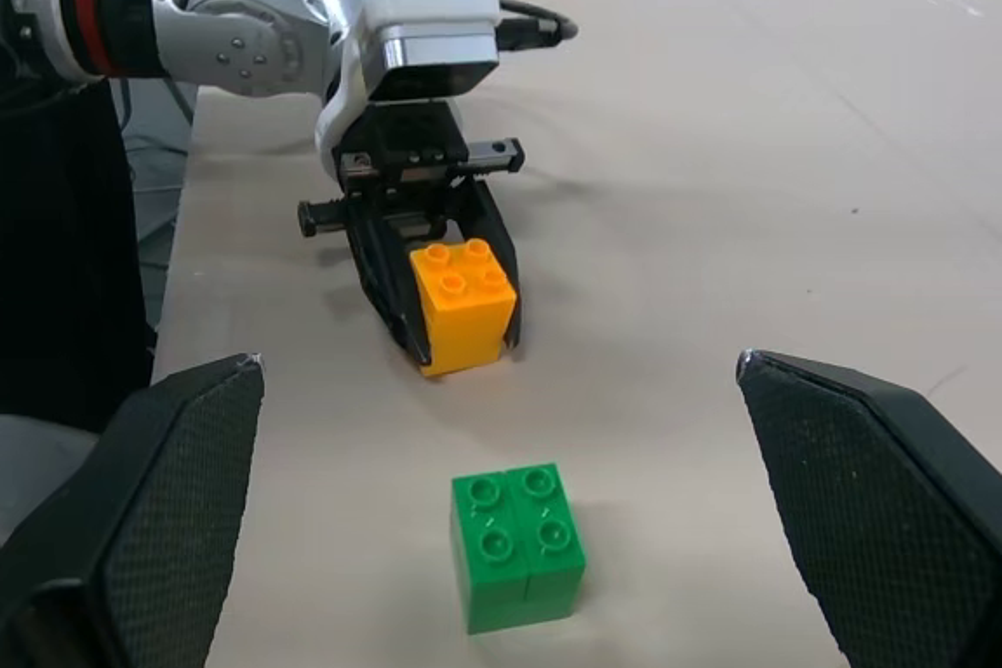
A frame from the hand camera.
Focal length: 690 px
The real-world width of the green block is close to 3.2 cm.
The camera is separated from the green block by 18.1 cm.
